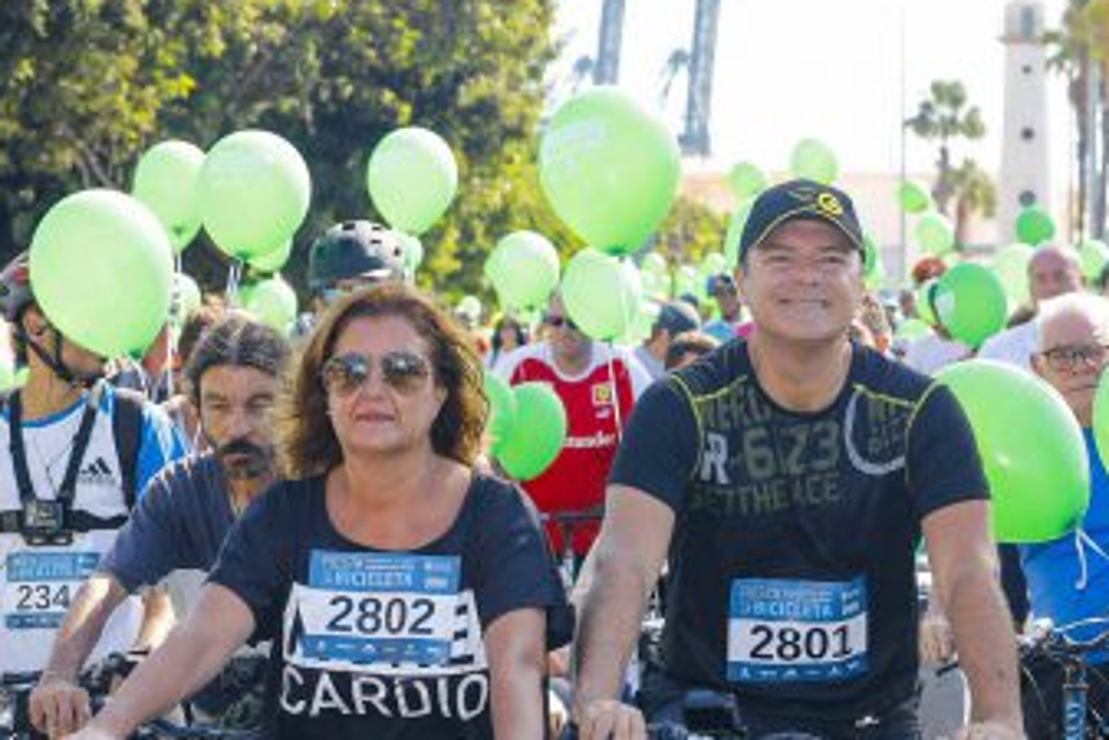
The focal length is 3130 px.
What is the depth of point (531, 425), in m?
11.820
